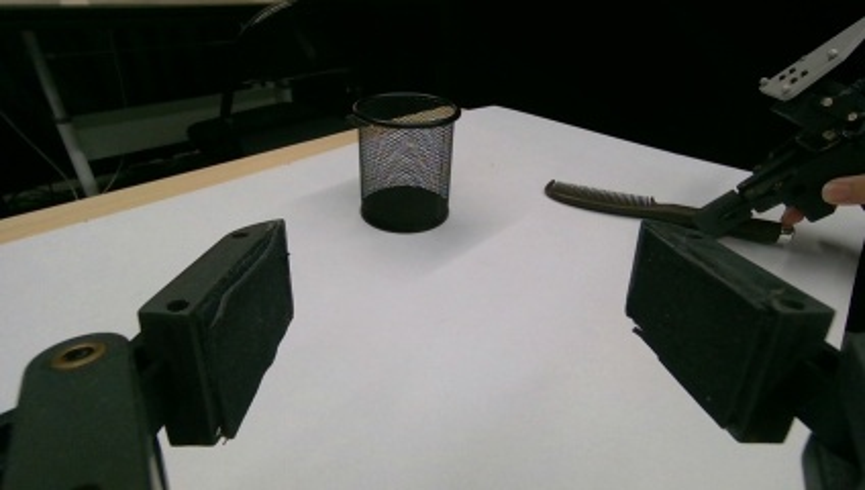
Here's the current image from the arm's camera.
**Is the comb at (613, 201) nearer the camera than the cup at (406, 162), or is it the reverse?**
the cup

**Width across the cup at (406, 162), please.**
7.7 cm

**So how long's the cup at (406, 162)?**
12.6 cm

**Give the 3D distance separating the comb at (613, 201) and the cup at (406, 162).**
21.3 cm

